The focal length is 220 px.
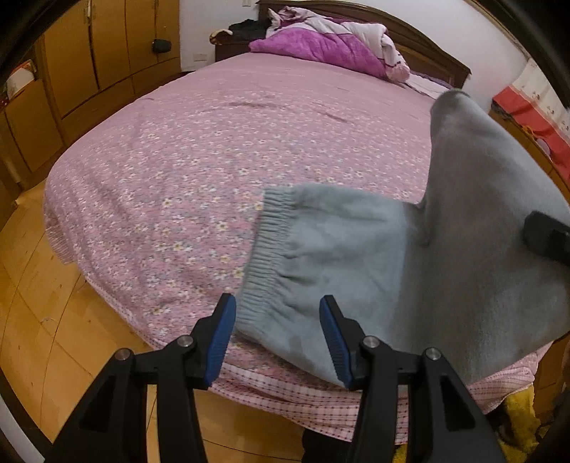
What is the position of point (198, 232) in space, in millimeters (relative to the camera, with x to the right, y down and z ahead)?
(-75, -11, 202)

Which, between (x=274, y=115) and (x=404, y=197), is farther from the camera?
(x=274, y=115)

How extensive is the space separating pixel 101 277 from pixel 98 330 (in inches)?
20.19

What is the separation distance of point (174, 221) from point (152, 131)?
188 millimetres

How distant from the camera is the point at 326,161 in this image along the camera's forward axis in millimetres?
258

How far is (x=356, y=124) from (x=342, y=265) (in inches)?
12.13

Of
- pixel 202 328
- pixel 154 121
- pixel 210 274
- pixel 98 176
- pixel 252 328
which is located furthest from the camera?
pixel 154 121

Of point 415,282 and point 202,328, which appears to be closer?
point 202,328

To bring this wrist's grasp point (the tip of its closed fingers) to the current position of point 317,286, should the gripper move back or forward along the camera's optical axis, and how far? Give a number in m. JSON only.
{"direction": "forward", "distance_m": 0.045}

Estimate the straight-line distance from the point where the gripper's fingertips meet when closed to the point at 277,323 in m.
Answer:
0.043

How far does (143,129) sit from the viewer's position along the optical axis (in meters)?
0.273

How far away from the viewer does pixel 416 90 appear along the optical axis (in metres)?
1.016

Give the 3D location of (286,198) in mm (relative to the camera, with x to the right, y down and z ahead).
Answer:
(8, -40, 191)

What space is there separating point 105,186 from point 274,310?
0.861 ft

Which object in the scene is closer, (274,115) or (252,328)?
(252,328)

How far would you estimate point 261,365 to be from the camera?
0.158m

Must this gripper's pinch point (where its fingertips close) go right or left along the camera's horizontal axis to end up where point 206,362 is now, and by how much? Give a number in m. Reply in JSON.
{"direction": "left", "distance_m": 0.025}

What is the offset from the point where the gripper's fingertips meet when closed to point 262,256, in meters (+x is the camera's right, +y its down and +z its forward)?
(-0.012, -0.024, 0.055)

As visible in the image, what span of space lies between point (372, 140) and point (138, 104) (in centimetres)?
52.2

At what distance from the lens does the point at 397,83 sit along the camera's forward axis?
0.918 metres

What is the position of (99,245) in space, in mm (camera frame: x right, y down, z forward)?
(-217, 2, 204)

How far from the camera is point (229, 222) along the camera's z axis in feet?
0.677

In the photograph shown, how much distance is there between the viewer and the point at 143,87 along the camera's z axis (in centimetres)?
123.1

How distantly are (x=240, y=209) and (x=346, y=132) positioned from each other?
0.799 ft

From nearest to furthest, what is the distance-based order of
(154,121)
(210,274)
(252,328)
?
1. (252,328)
2. (210,274)
3. (154,121)

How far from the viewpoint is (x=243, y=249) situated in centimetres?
19.7

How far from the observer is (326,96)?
443mm
